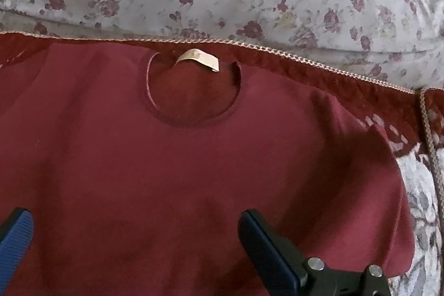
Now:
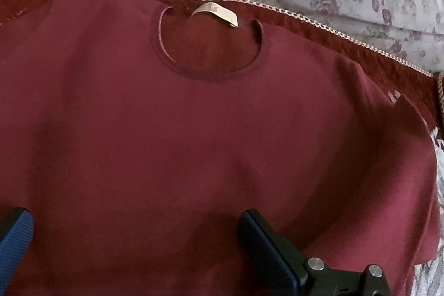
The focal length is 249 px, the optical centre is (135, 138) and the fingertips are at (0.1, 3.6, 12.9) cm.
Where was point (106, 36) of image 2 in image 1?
[99, 85]
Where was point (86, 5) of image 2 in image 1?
[80, 53]
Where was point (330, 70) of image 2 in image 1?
[304, 105]
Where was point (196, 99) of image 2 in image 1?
[178, 145]
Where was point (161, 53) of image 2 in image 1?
[148, 101]
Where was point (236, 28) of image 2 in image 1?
[217, 72]
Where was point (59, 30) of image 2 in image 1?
[57, 78]
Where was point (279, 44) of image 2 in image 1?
[256, 85]
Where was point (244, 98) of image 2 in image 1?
[221, 141]
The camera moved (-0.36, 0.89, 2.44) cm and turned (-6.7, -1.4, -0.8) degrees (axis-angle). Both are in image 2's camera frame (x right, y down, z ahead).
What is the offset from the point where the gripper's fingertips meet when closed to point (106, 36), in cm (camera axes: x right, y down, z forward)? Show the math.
Same point in image 1: (99, 85)
Lens distortion: too large to triangulate
Depth ≈ 18.1 cm
Right of the camera ≈ -2.3 cm
Down from the camera ≈ -8.0 cm
From the fingertips = (right, down, depth) - fingertips = (-2.3, -8.0, 18.1) - (0.1, 3.6, 12.9) = (-2.4, -11.6, 5.2) cm
Between the fingers? no
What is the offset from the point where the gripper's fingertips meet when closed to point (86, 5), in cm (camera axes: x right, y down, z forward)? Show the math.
Same point in image 1: (80, 53)
Lens distortion: too large to triangulate
Depth ≈ 21.0 cm
Right of the camera ≈ -4.7 cm
Down from the camera ≈ -12.7 cm
From the fingertips = (right, down, depth) - fingertips = (-4.7, -12.7, 21.0) - (0.1, 3.6, 12.9) = (-4.8, -16.3, 8.1) cm
Between the fingers? no
